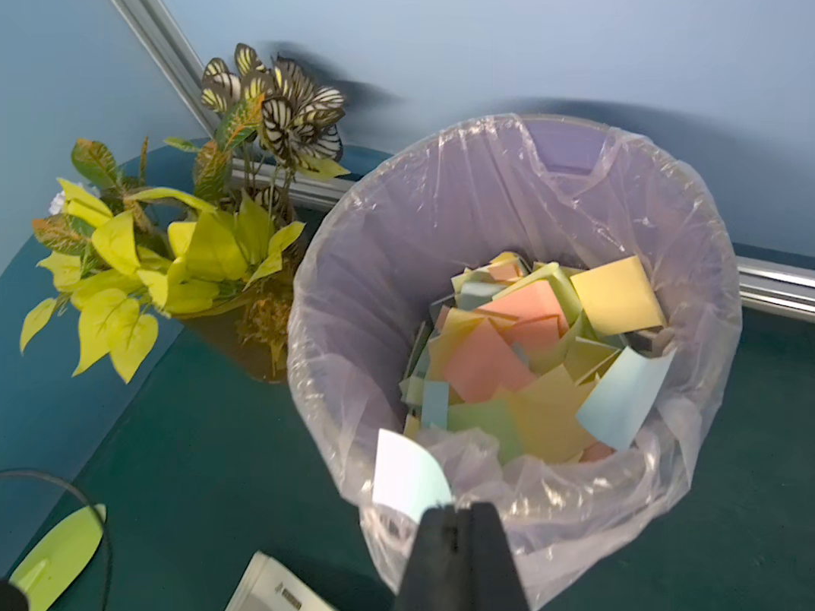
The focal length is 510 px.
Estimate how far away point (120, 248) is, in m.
0.394
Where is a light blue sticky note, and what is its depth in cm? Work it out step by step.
Pixel: (623, 394)
Edge pixels: (597, 438), (647, 357)
Span in pixels = √((647 − 597)² + (438 − 357)²) = 95 px
True span ≈ 5.1 cm
Distance = focal length × true span ÷ span in pixels = 510 × 5.1 ÷ 95 = 27.4 cm
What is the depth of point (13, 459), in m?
0.564
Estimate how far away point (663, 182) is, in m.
0.308
